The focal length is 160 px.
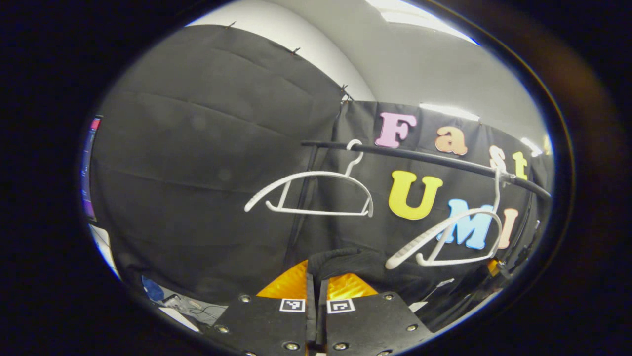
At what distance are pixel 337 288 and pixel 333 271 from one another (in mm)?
24

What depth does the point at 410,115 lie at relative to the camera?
3.265 feet

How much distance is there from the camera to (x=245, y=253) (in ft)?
2.615

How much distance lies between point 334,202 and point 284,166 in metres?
0.424

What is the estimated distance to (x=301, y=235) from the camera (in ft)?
3.608

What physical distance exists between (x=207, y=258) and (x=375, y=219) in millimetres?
1042

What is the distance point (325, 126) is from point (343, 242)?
975mm

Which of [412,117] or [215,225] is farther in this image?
[412,117]

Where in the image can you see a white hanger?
[431,260]

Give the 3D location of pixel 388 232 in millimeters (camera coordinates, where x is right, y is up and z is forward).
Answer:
(438, -356, 838)

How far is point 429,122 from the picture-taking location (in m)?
0.906

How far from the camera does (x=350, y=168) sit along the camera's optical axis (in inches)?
14.16

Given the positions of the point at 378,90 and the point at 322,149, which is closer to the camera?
the point at 322,149

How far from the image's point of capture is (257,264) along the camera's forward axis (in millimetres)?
860

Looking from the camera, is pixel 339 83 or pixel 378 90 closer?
pixel 339 83

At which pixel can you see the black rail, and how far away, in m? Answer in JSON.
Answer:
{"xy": [444, 160], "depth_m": 0.216}

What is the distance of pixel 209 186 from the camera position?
61.7 centimetres

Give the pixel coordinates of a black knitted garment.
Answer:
[355, 262]

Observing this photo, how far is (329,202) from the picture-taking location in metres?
1.060

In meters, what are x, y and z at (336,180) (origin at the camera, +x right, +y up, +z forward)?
(0.140, -0.002, 1.072)
